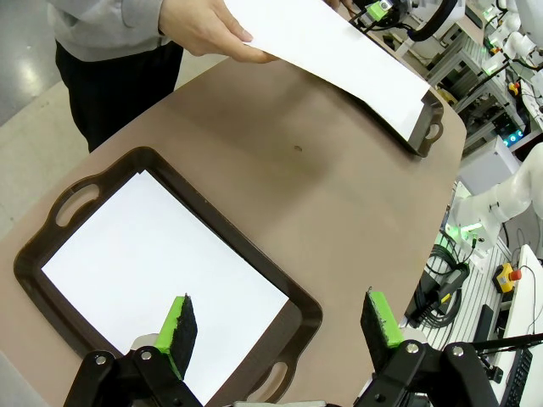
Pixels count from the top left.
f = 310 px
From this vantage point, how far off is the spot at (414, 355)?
85 mm
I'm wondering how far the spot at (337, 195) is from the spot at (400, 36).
2944 mm
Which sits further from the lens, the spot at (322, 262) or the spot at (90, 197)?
the spot at (322, 262)
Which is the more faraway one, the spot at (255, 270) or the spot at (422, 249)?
the spot at (422, 249)
